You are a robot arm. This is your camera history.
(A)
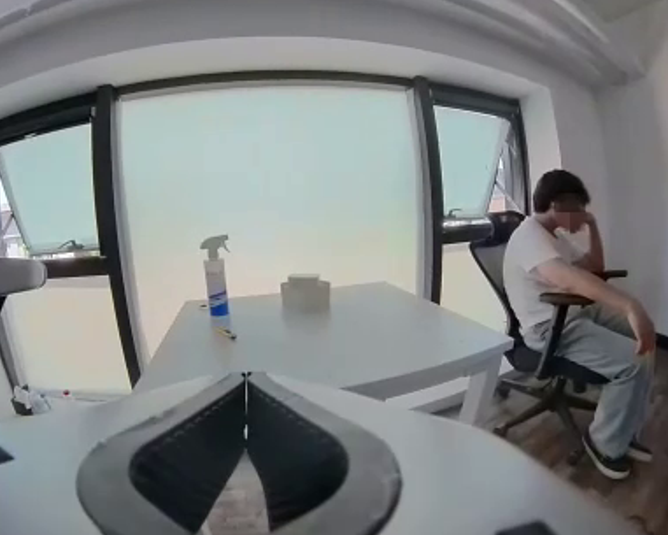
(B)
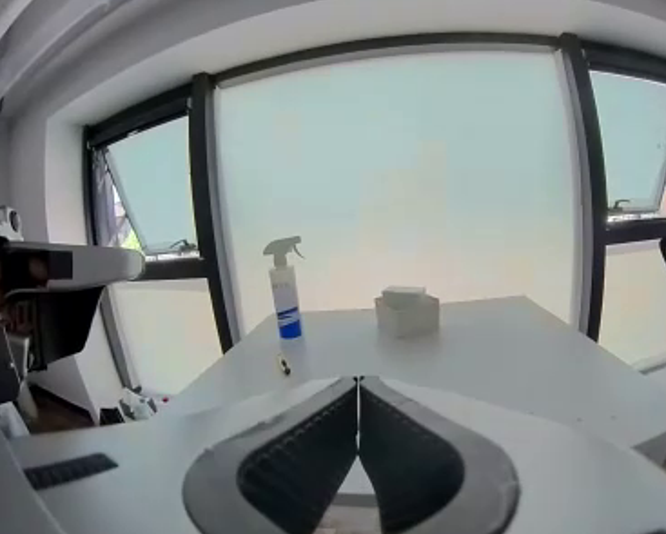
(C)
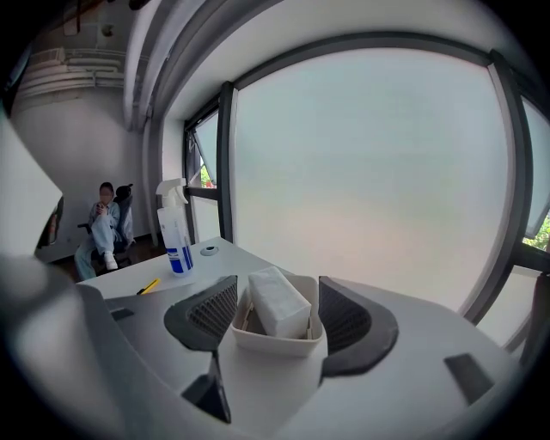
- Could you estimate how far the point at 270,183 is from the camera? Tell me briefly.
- 745 millimetres or so.
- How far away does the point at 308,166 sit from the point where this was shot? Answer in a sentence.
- The depth is 589 millimetres.
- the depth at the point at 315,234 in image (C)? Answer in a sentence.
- I'd estimate 633 millimetres.
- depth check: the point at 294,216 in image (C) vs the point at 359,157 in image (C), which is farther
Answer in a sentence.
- I think the point at 294,216 in image (C).
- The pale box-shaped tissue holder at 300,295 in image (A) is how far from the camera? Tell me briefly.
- Looks like 793 millimetres.
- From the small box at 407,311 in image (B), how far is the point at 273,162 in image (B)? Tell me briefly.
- 909 millimetres
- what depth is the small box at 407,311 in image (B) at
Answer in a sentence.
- The depth is 587 millimetres.
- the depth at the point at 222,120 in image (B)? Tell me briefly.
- About 1179 millimetres.
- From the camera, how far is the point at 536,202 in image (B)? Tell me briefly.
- Approximately 936 millimetres.
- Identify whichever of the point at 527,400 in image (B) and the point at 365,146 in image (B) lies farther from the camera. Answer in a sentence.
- That's the point at 365,146 in image (B).
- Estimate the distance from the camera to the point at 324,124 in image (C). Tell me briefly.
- Depth: 495 millimetres.
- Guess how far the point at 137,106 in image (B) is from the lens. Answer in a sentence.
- It's 1210 millimetres away.
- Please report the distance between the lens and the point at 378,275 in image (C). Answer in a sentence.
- Its depth is about 470 millimetres.
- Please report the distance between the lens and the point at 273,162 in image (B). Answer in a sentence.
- That's 1162 millimetres.
